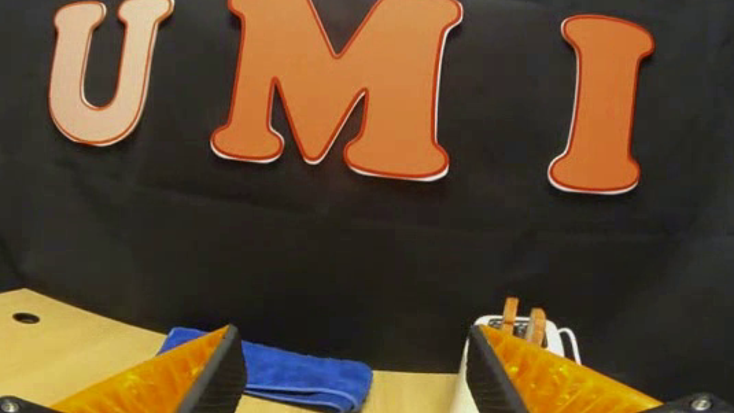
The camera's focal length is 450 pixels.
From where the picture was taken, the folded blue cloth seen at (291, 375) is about 572 millimetres away.
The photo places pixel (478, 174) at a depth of 578 millimetres.
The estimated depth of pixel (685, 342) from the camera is 582 millimetres.
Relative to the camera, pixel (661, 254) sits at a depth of 565 millimetres.
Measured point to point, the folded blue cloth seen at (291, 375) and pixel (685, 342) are 646 millimetres apart.
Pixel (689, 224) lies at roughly 553 millimetres from the camera.
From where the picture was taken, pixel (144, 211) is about 642 millimetres away.
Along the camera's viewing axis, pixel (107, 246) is 658 millimetres out.
